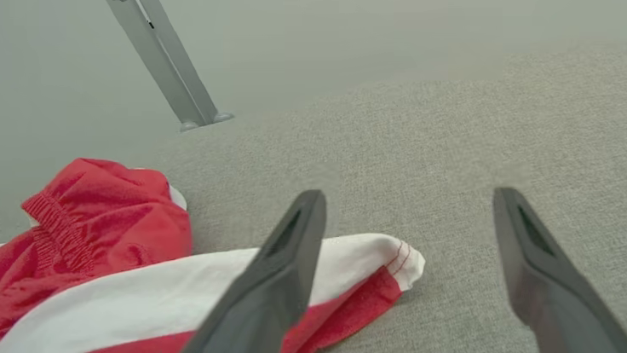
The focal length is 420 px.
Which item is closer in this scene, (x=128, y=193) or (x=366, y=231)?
(x=366, y=231)

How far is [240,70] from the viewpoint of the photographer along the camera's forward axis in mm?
788

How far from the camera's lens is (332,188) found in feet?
1.004

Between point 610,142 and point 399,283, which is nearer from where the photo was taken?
point 399,283

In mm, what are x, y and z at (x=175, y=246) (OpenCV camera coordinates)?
(-78, 40, 261)

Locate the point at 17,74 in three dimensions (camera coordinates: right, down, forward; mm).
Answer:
(-498, -175, 803)

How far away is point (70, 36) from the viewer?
76.4 cm

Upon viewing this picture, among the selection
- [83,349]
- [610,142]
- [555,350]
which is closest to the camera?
[555,350]

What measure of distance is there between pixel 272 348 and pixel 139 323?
0.449ft

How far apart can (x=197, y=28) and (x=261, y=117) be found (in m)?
0.362

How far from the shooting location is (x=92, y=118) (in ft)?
2.793

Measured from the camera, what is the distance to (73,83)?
81.0 cm

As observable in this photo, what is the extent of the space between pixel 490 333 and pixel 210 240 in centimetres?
19.4

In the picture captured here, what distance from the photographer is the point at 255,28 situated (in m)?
0.742

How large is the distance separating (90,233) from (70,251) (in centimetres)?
1.8

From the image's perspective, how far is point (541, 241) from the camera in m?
0.082

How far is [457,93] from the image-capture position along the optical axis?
1.200 ft

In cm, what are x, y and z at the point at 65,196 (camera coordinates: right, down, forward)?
(-16.0, 1.3, 30.7)

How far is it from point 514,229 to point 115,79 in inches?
33.00

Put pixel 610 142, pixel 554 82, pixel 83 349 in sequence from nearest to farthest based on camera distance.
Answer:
pixel 83 349 < pixel 610 142 < pixel 554 82

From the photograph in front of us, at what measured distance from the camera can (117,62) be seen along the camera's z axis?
78.9cm

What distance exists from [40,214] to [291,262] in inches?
11.17

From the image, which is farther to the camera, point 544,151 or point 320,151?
point 320,151
